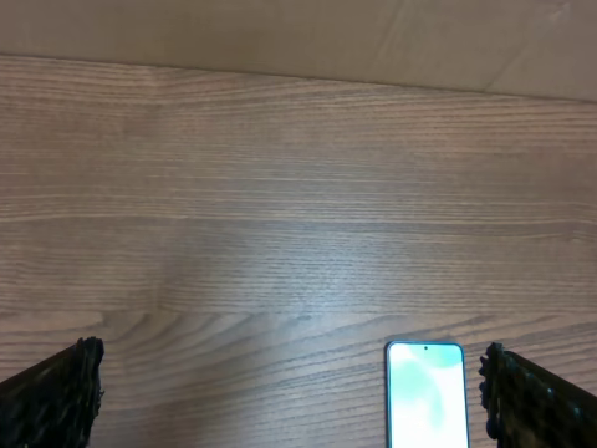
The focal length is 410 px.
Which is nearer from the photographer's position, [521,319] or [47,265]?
[47,265]

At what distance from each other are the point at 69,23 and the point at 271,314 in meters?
0.330

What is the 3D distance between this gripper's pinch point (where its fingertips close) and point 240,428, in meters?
0.299

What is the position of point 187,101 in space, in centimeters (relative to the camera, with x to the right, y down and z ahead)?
(-11.7, -12.8, 42.2)

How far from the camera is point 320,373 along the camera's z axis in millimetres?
372

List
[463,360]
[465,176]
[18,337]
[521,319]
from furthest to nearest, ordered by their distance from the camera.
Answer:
[465,176] > [521,319] > [463,360] > [18,337]

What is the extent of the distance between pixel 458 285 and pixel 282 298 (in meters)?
0.180

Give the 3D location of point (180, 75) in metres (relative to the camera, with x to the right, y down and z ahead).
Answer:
(-0.125, -0.158, 0.429)

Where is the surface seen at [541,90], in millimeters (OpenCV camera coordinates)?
(286, -157, 474)

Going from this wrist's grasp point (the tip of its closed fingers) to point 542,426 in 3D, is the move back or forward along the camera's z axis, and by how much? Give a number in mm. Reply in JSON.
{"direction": "back", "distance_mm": 18}

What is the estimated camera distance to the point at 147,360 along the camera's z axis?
0.355m

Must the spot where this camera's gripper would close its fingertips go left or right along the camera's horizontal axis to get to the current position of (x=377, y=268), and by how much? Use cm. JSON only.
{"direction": "right", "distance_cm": 8.0}

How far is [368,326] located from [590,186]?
0.314 metres

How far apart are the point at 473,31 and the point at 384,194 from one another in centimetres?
17.6

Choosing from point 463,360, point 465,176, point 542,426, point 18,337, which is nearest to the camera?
point 542,426

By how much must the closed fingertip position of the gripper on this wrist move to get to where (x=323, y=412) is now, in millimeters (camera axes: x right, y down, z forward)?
(25, 136, 269)

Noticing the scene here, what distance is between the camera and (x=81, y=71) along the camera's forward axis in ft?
1.360

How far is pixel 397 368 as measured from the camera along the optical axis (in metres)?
0.375

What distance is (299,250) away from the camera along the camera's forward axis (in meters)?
0.399

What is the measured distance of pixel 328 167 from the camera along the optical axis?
16.74 inches

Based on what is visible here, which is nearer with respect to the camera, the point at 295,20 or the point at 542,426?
the point at 542,426

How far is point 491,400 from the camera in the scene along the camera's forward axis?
95mm

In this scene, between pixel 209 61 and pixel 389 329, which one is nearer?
pixel 389 329

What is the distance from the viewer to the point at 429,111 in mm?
459

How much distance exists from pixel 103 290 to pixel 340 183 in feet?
0.819

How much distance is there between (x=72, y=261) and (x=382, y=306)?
0.294 m

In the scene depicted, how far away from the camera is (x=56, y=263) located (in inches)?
14.37
